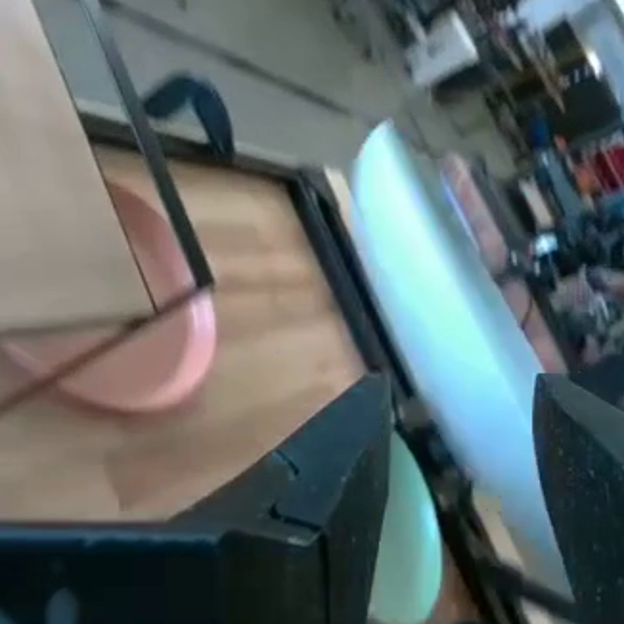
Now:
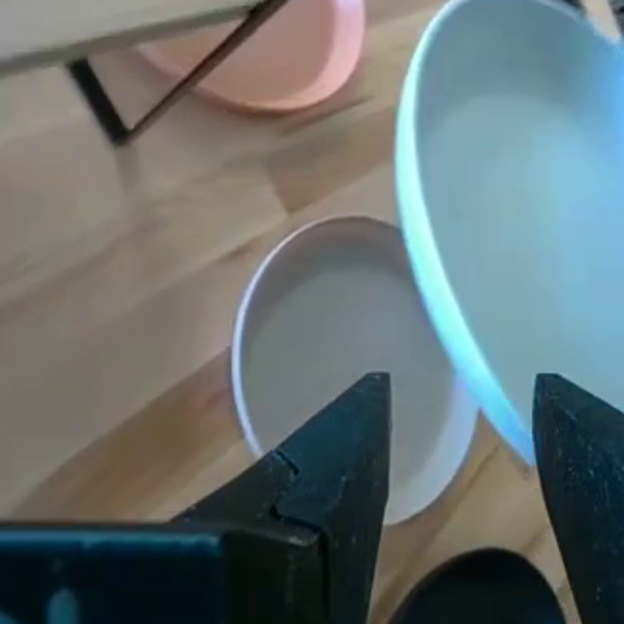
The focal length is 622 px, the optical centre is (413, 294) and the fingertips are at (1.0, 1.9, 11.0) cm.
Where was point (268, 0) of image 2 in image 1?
[152, 317]
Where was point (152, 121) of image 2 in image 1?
[4, 413]
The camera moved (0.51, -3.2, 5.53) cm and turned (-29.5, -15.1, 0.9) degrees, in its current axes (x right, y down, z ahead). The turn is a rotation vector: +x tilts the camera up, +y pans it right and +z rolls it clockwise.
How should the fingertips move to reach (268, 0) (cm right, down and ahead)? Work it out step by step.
In image 1: (152, 317)
Lens distortion: small
Without the rotation = (152, 317) rotated by (29.5, 15.1, -0.9) degrees = (311, -15)
Disparity in x = 311 − 268 = 43 px
Pixels from centre = 311 − 413 = -102 px
Depth = (focal length × move right − pixels from centre × move ahead) / disparity = (622 × 0.51 − (-102) × 5.53) / 43 = (317.22 − (-564.06)) / 43 = 881.28 / 43 = 20.5 cm
Right of the camera = (x − centre x) × depth / focal length = (268 − 413) × 20.5 / 622 = -4.8 cm
Down from the camera = (y − centre y) × depth / focal length = (0 − 294) × 20.5 / 622 = -9.7 cm
From the fingertips = (right, down, depth) − fingertips = (-4.8, -9.7, 20.5) − (1.0, 1.9, 11.0) = (-5.8, -11.6, 9.5) cm
Between the fingers? no
